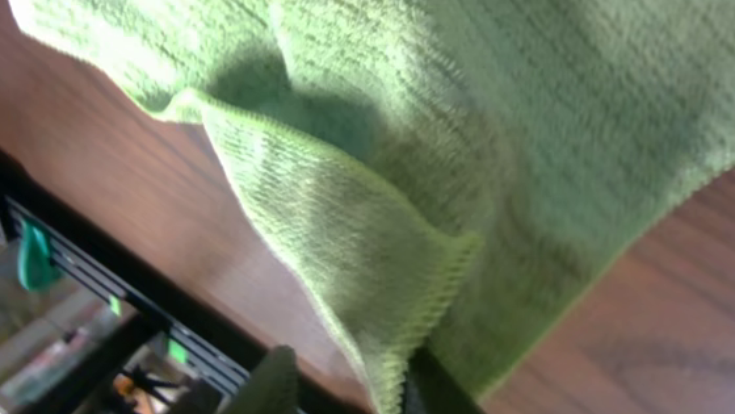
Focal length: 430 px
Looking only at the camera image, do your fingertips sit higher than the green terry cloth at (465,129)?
No.

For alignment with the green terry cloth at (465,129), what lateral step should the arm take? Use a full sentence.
I need to move sideways to line up with the green terry cloth at (465,129), and the move is 1.5in to the right.

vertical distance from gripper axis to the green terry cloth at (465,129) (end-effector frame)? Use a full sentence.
The vertical component of the green terry cloth at (465,129)'s offset from the gripper axis, in the wrist image, is 1.6in up.

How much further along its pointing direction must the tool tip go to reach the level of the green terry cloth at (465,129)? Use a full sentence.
The fingertips would draw even with the green terry cloth at (465,129) after a forward move of 2.4in.

